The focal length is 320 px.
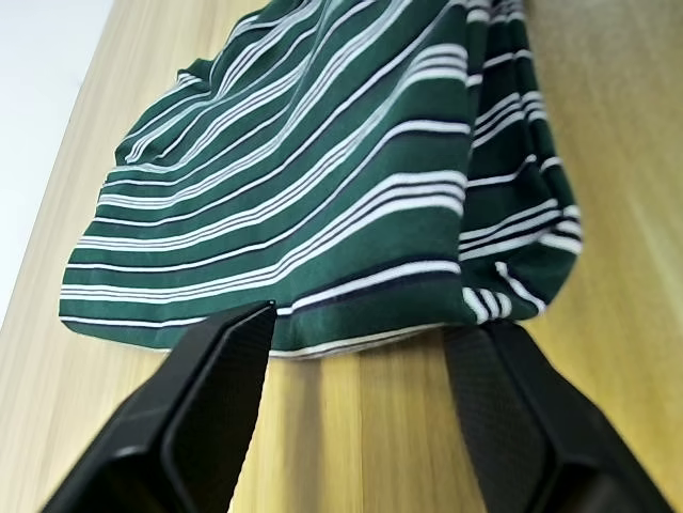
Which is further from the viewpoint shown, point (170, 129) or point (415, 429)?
point (170, 129)

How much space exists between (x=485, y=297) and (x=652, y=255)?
40 mm

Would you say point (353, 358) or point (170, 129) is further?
point (170, 129)

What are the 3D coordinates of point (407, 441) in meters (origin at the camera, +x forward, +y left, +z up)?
(0.097, -0.018, -0.049)

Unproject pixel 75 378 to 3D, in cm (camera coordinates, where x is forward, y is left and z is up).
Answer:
(26.7, 22.5, -8.4)

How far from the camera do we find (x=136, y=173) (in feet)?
0.745

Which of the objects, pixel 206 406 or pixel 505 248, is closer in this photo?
pixel 206 406

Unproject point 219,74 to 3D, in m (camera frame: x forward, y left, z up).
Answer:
(0.214, 0.085, 0.134)

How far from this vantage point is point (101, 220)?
218 mm

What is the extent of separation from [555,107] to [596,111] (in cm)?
1.1

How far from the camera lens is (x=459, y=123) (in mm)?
82

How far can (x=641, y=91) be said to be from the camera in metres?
0.085

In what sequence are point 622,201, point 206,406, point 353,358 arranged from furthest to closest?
1. point 353,358
2. point 622,201
3. point 206,406

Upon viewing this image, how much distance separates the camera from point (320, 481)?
109 mm

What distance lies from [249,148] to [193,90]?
13.1cm

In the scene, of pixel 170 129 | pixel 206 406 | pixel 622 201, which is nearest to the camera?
pixel 206 406

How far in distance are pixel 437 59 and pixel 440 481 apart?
11.7 cm

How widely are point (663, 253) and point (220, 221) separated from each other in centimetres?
16.5

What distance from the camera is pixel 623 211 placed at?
0.263 ft

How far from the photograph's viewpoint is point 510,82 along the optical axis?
0.098 meters

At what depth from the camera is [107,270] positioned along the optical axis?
0.203m

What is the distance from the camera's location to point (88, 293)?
204 millimetres
